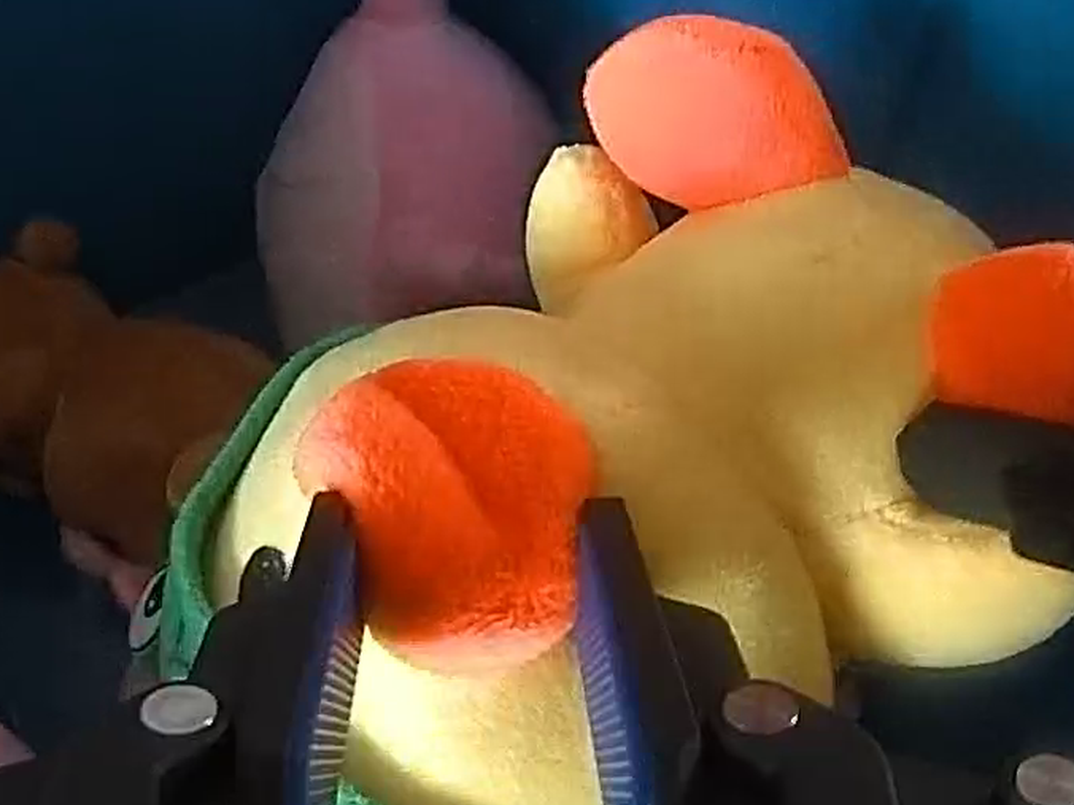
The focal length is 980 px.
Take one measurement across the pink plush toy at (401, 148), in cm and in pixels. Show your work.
Actual span: about 12.3 cm
Endpoints: (261, 177), (552, 117)
Span in pixels = sqrt((552 - 261)^2 + (177 - 117)^2) = 297 px
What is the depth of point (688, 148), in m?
0.168
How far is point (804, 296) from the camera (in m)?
0.149
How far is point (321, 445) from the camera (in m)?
0.120
